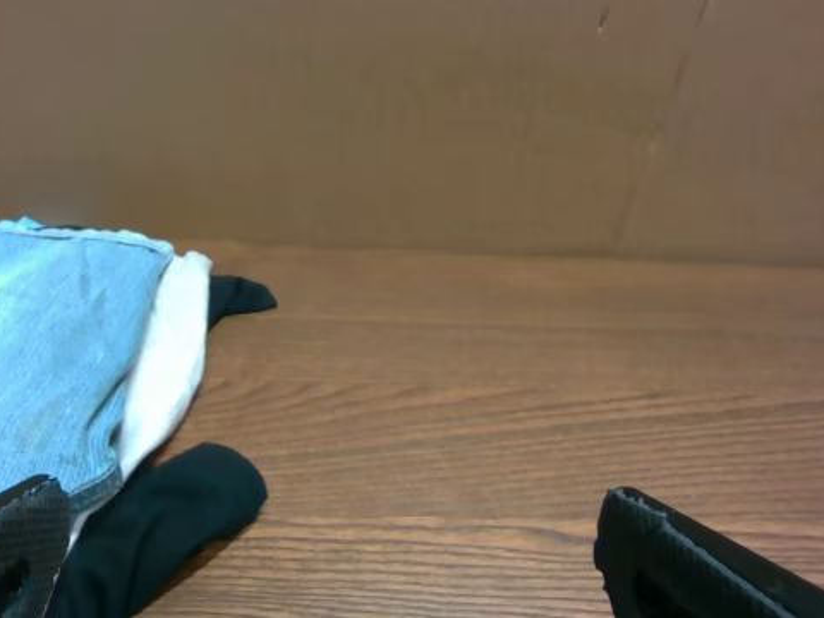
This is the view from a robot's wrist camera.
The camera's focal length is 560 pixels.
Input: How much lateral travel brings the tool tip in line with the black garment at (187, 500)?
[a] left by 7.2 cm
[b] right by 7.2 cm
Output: [a]
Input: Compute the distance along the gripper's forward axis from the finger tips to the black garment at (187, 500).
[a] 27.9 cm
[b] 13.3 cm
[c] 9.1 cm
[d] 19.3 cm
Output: [b]
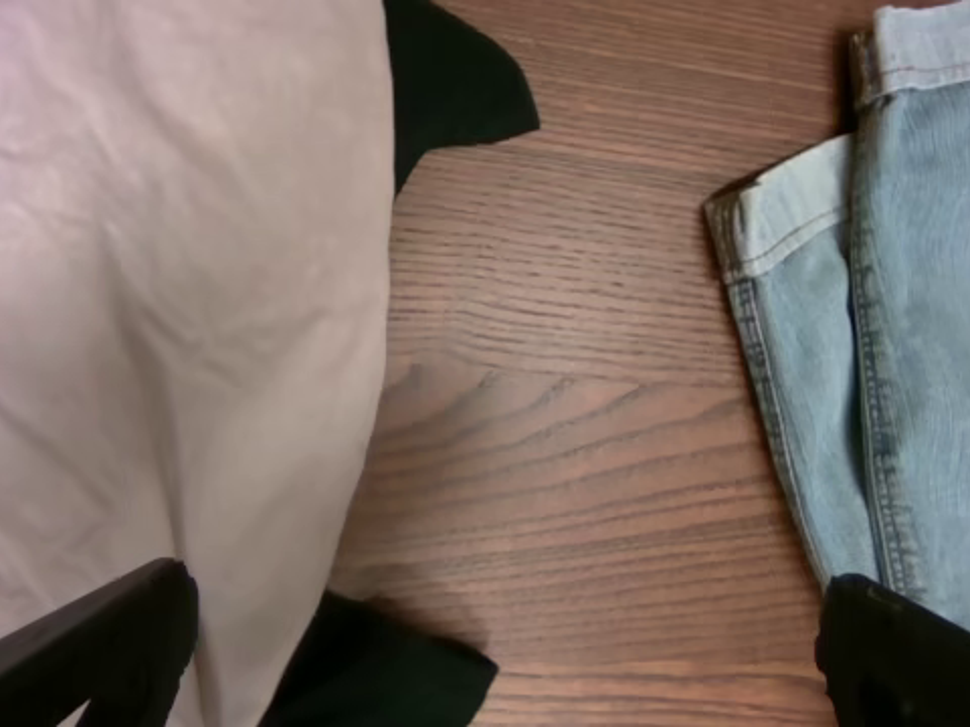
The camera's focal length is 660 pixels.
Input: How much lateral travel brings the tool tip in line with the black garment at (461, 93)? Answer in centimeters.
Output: Left by 1.8 cm.
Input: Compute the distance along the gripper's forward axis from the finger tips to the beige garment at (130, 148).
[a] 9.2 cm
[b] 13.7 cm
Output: [b]
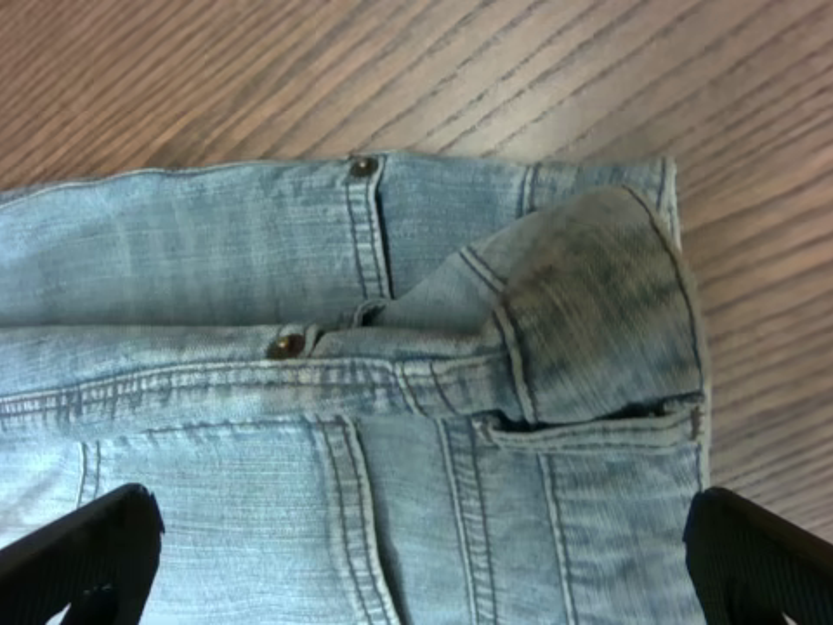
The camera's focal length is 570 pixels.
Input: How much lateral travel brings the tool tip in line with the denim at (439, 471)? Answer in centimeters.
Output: Right by 0.6 cm.
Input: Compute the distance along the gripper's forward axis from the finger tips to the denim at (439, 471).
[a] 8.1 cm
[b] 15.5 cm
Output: [a]
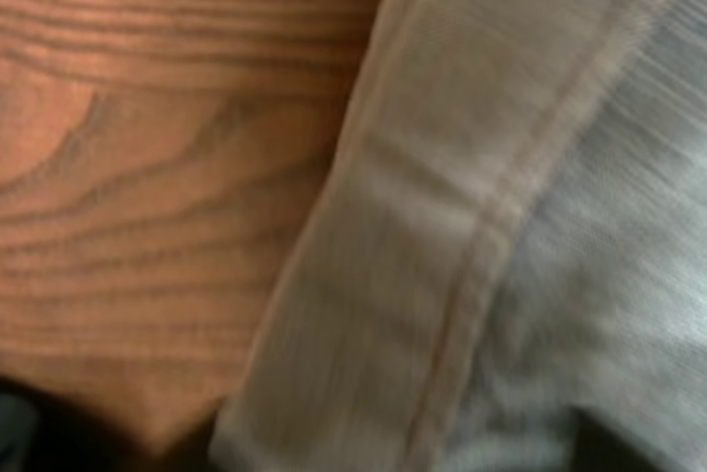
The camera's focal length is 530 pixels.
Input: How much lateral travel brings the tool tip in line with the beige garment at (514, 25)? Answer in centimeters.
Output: Right by 1.8 cm.
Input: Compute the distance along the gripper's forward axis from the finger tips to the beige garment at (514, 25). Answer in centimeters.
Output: 2.1 cm.
